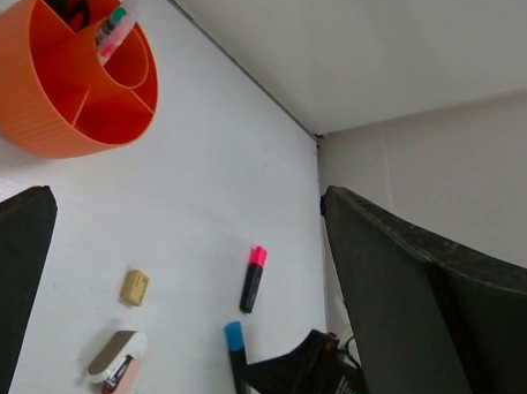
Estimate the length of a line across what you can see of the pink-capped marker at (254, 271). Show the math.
True size ≈ 10.8 cm
Opposite edges: (244, 312), (261, 245)
Size in the image = √((261 − 244)² + (312 − 245)²) = 69 px
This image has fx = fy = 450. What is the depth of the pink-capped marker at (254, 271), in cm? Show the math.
Depth = focal length × true size ÷ size in the image = 450 × 10.8 ÷ 69 = 70.4 cm
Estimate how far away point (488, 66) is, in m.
0.814
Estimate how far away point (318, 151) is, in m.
1.086
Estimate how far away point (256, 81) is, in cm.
88.9
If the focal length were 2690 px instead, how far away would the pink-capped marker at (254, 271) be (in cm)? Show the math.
Depth = focal length × true size ÷ size in the image = 2690 × 10.8 ÷ 69 = 421.0 cm
